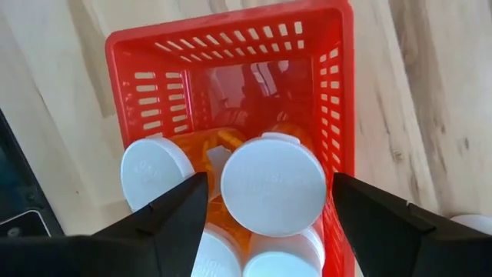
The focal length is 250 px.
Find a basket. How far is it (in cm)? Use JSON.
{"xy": [247, 69], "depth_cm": 16.2}
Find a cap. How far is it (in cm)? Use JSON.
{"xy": [156, 164], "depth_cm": 10.9}
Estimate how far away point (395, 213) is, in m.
0.069
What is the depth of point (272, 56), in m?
0.147
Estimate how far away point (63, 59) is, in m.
0.195
